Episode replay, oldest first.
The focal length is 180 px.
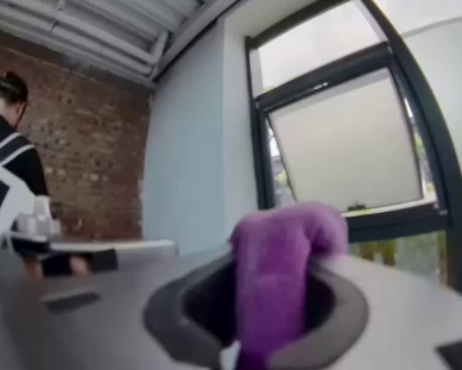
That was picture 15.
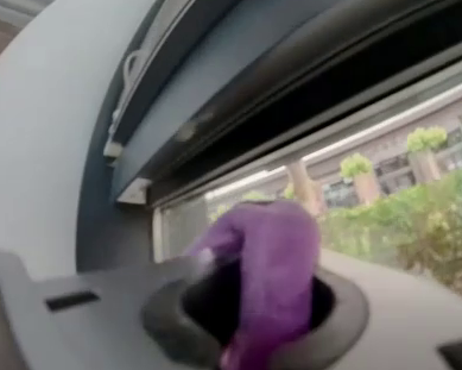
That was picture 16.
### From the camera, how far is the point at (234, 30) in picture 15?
Roughly 42.4 inches.

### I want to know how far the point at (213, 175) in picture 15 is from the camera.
Estimated at 35.0 inches.

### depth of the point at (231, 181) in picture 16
7.3 inches or so.

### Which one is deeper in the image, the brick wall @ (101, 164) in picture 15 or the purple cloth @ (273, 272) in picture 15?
The brick wall is the more distant one.

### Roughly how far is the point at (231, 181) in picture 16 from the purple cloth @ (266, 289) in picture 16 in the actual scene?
They're about 4.9 inches apart.

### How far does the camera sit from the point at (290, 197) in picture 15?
Estimated at 46.2 inches.

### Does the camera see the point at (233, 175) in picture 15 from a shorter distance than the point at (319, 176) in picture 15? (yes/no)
yes

